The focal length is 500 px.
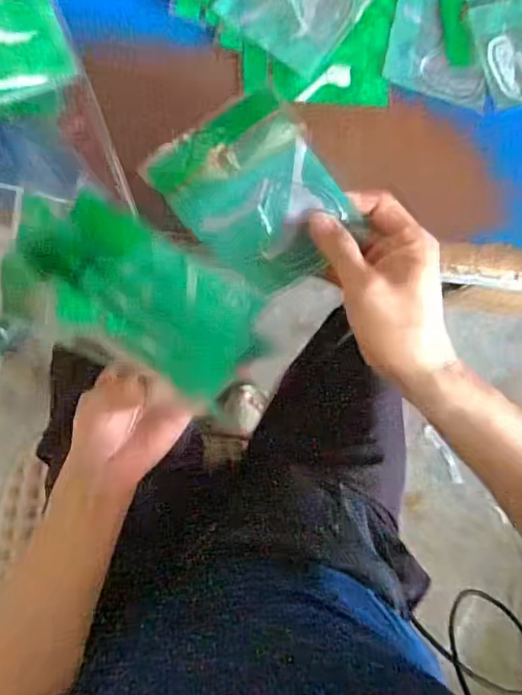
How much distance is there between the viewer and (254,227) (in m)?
0.34

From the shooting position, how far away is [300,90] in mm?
429

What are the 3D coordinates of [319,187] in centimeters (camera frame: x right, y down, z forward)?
(3.8, -10.6, 32.7)

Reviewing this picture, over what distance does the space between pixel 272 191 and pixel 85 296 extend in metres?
0.14

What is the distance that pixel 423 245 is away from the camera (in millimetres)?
325

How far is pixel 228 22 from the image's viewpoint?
1.384 ft

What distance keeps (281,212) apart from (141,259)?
4.09 inches

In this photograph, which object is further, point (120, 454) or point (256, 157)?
point (120, 454)

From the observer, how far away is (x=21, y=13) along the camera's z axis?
37.4 cm

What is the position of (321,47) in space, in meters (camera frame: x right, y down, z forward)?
(0.053, -0.265, 0.429)

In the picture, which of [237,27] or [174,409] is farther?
[237,27]

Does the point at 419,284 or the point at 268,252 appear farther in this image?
the point at 268,252

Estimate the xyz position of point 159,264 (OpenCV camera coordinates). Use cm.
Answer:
(-6.0, -5.0, 29.5)

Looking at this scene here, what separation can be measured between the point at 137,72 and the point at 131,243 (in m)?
0.21

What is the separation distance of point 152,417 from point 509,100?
43.0 centimetres

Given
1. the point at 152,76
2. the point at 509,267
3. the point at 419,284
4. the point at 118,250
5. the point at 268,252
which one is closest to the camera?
the point at 118,250

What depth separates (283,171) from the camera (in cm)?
32.3

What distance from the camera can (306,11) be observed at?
42.9cm

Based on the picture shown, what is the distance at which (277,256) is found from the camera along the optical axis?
35.8 cm

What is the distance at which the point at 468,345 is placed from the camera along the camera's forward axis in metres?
1.28

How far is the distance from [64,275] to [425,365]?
0.22 meters

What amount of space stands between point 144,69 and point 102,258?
0.735ft

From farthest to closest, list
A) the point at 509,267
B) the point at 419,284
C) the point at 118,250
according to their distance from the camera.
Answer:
the point at 509,267
the point at 419,284
the point at 118,250
